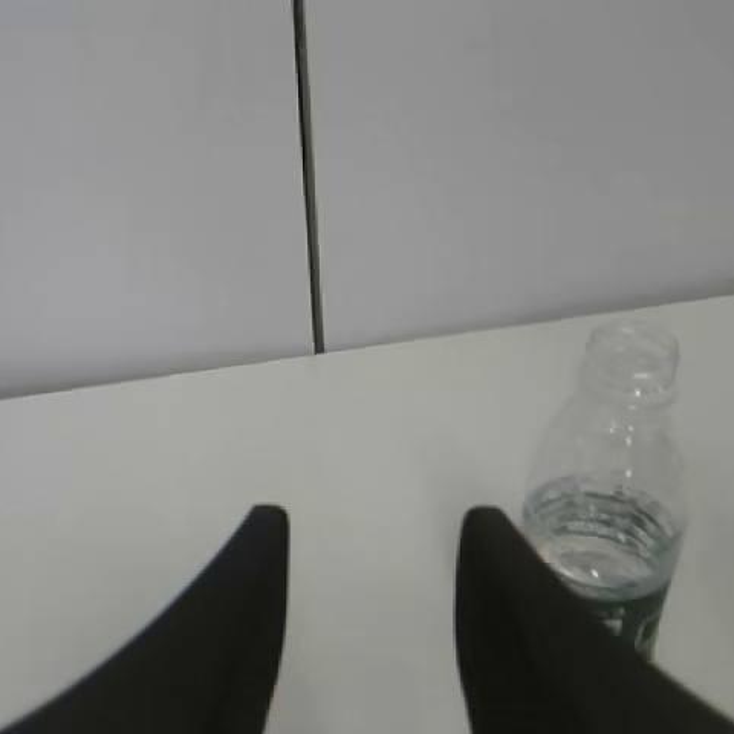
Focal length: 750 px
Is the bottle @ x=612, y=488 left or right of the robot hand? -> Right
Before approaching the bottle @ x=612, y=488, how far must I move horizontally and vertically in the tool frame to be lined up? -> 8.6 cm right / 7.4 cm down
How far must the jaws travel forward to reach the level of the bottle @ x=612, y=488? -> Around 13.4 cm
